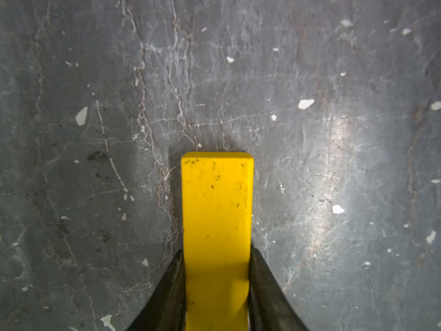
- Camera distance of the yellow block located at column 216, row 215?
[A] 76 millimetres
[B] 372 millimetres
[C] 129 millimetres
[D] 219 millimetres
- A
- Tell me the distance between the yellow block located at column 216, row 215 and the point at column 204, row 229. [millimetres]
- 8 millimetres
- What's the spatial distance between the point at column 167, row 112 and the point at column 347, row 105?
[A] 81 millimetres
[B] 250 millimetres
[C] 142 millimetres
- A
